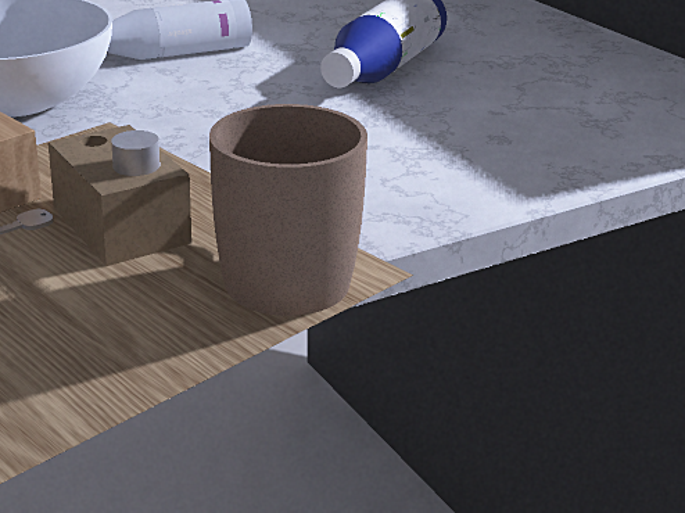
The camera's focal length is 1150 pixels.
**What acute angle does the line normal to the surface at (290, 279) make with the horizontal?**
around 7°

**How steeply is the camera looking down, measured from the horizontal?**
around 30°

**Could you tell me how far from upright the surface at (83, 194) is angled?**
around 0°

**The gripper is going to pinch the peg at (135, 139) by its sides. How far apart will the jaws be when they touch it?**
around 2.9 centimeters

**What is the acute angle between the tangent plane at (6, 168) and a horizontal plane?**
around 90°

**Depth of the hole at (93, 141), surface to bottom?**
around 0.6 centimeters

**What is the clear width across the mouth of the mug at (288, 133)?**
around 8.1 centimeters

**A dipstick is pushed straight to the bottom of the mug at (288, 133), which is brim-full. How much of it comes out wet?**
around 9.4 centimeters

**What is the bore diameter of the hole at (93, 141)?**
around 1.8 centimeters

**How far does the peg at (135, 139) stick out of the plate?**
around 1.8 centimeters

